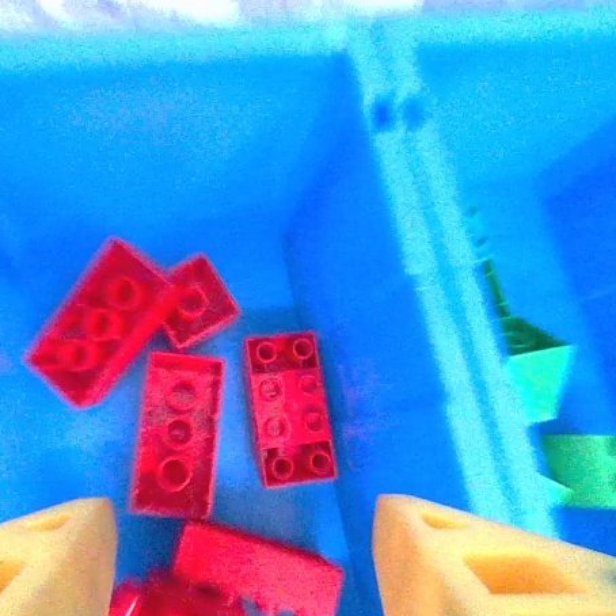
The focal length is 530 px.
Input: What is the depth gap between the gripper fingertips and the red lego @ [284, 577], along the approach direction only? No need to be exact.
Output: 3 inches
Input: Looking through the wrist camera, do I go up or down to face the red lego @ [284, 577] head-on?
Output: down
Input: Tell me whether the red lego @ [284, 577] is left or right of the end effector.
Output: right
